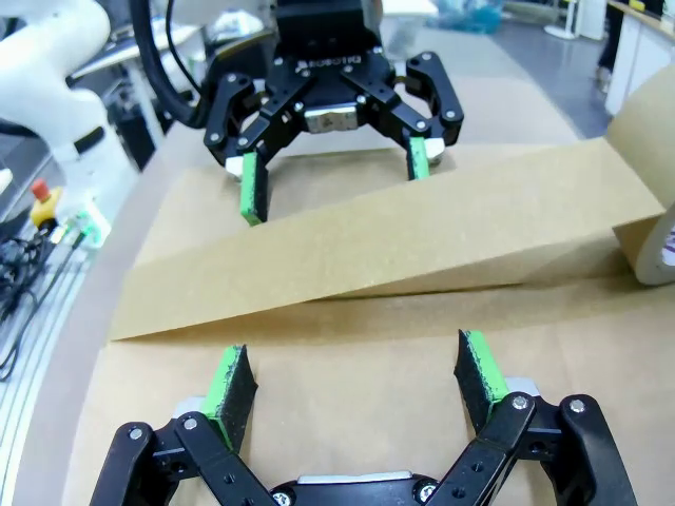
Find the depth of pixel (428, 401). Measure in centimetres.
13.1 centimetres
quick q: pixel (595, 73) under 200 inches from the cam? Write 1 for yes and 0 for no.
1
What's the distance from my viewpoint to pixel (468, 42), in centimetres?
289.4 centimetres
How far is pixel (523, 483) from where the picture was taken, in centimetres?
10.4 centimetres
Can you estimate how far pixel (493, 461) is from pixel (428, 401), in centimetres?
6.0 centimetres
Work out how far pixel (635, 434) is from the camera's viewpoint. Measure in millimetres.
106 millimetres
